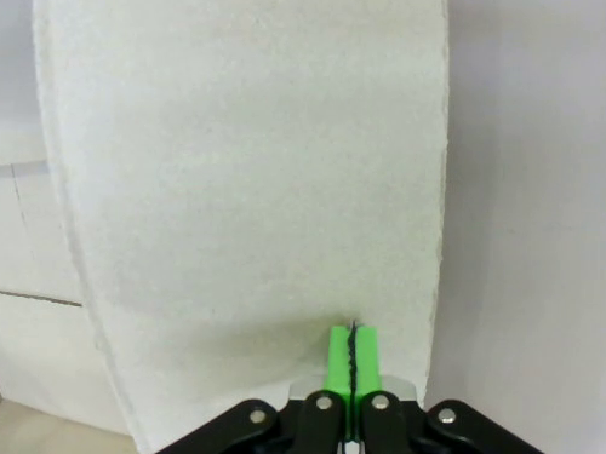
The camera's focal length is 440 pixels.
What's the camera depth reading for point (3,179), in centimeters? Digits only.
23

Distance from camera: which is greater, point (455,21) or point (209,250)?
point (455,21)

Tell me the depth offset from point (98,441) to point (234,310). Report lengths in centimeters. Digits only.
-15

